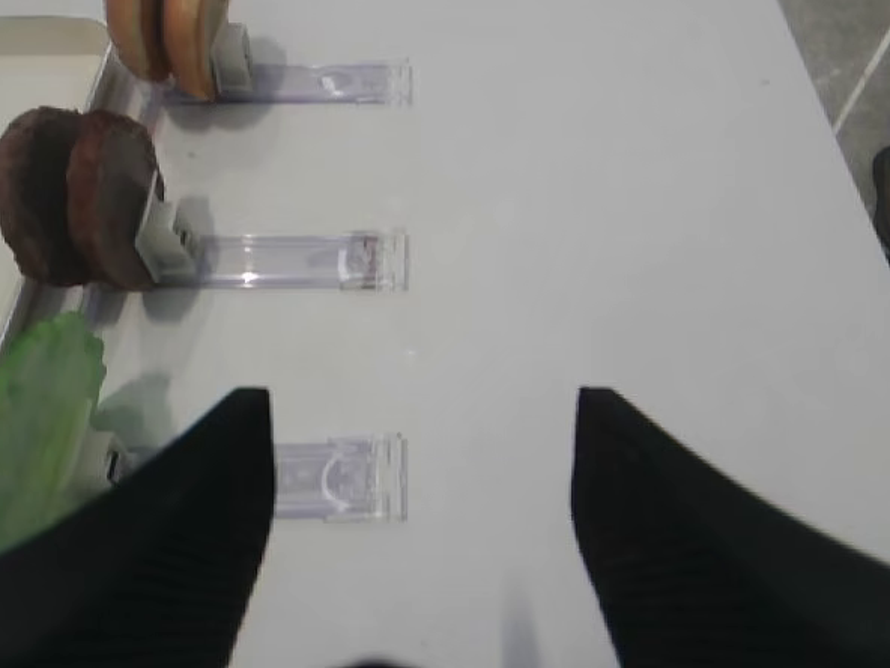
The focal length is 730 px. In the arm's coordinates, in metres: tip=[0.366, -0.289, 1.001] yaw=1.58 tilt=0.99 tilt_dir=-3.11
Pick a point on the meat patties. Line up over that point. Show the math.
Meat patties: at (72, 194)
Spot straight below the gripper: (436, 654)
Offset right in the picture ≈ -0.162 m
Offset up in the picture ≈ 0.175 m
Picture right, in the arm's axes = (cos(yaw), sin(yaw)) = (cos(1.58), sin(1.58)) = (-0.009, 1.000)
Picture up, in the arm's axes = (-sin(yaw), cos(yaw)) = (-1.000, -0.009)
Move = offset right × picture right + offset up × picture up = -0.162 × (-0.009, 1.000) + 0.175 × (-1.000, -0.009) = (-0.174, -0.164) m
Goal = tip + move = (0.366, -0.289) + (-0.174, -0.164) = (0.192, -0.453) m
Length of the move = √((-0.174)² + (-0.164)²) = 0.239 m
Lined up before the move (within 0.02 m)? 0.239 ≥ 0.02, so no
